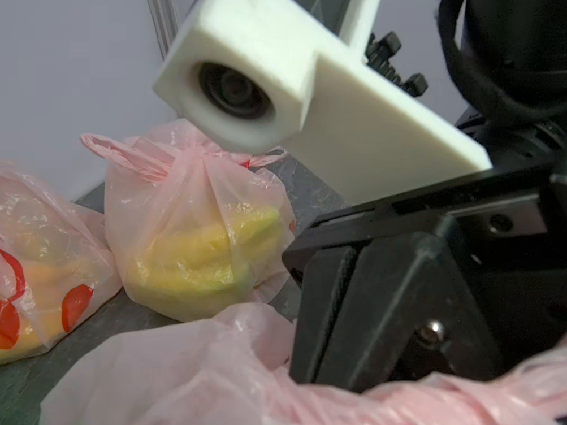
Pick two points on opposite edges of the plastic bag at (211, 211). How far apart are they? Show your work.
Real size ≈ 20.6 cm
Endpoints: (106, 235), (286, 195)
Apparent size = √((286 - 106)² + (235 - 195)²) = 184 px
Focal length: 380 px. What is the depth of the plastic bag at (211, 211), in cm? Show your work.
Depth = focal length × real size / apparent size = 380 × 20.6 / 184 = 42.5 cm
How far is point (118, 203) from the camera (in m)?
0.405
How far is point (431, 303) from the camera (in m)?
0.092
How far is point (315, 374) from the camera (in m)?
0.091
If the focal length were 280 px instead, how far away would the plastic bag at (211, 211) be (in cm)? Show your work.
Depth = focal length × real size / apparent size = 280 × 20.6 / 184 = 31.3 cm
